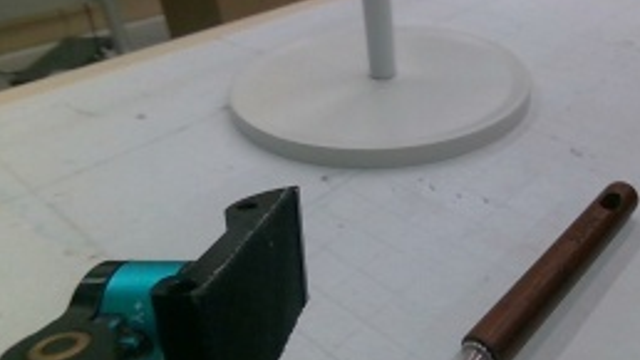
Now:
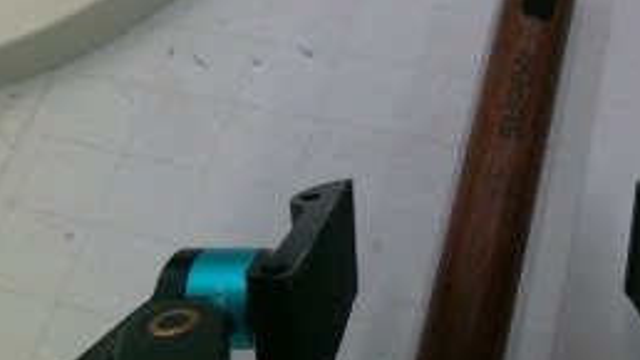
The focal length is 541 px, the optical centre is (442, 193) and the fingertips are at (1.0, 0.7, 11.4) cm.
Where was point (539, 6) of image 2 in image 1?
[609, 204]
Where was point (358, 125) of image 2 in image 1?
[499, 232]
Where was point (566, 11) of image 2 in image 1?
[624, 213]
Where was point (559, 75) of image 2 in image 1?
[612, 237]
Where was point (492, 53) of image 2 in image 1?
[578, 217]
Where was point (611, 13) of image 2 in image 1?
out of view
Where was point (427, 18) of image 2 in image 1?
[551, 205]
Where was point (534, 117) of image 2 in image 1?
[590, 242]
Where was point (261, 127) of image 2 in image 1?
[450, 218]
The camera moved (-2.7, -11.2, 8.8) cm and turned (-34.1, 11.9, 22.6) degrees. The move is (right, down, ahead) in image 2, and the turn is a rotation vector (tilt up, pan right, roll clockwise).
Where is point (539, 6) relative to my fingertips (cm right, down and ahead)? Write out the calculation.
Match in image 1: (609, 204)
Lens distortion: small
Without the rotation = (609, 204) rotated by (34.1, -11.9, -22.6) degrees = (432, -201)
Disparity in y = -201 − 6 = -207 px
Pixels from centre = -201 − 193 = -394 px
Depth = (focal length × move down − pixels from centre × move ahead) / disparity = (541 × (-11.2) − (-394) × 8.8) / (-207) = (-6059.2 − (-3467.2)) / (-207) = -2592 / (-207) = 12.5 cm
Right of the camera = (x − centre x) × depth / focal length = (539 − 442) × 12.5 / 541 = 2.2 cm
Down from the camera = (y − centre y) × depth / focal length = (6 − 193) × 12.5 / 541 = -4.3 cm
From the fingertips = (right, down, depth) − fingertips = (2.2, -4.3, 12.5) − (1.0, 0.7, 11.4) = (1.2, -5.0, 1.1) cm
Between the fingers? no
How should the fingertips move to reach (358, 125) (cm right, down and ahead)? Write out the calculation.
Match in image 1: (499, 232)
Lens distortion: small
Without the rotation = (499, 232) rotated by (34.1, -11.9, -22.6) degrees = (326, -117)
Disparity in y = -117 − 125 = -242 px
Pixels from centre = -117 − 193 = -310 px
Depth = (focal length × move down − pixels from centre × move ahead) / disparity = (541 × (-11.2) − (-310) × 8.8) / (-242) = (-6059.2 − (-2728)) / (-242) = -3331.2 / (-242) = 13.8 cm
Right of the camera = (x − centre x) × depth / focal length = (358 − 442) × 13.8 / 541 = -2.1 cm
Down from the camera = (y − centre y) × depth / focal length = (125 − 193) × 13.8 / 541 = -1.7 cm
From the fingertips = (right, down, depth) − fingertips = (-2.1, -1.7, 13.8) − (1.0, 0.7, 11.4) = (-3.1, -2.4, 2.4) cm
Between the fingers? no
